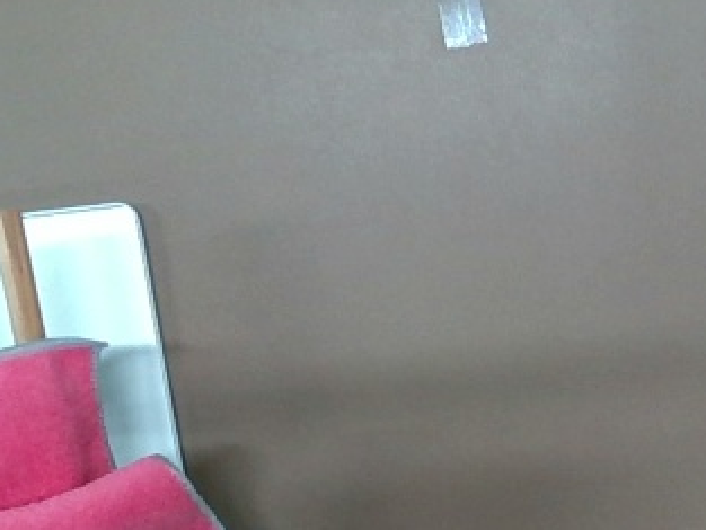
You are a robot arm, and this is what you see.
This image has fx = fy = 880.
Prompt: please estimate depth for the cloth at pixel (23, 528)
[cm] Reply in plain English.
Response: I'd say 42.5 cm.

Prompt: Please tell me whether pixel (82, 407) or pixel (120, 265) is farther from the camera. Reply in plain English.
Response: It's pixel (120, 265).

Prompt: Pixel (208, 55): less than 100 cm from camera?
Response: yes

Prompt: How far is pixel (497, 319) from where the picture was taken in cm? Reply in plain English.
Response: It's 52.1 cm away.

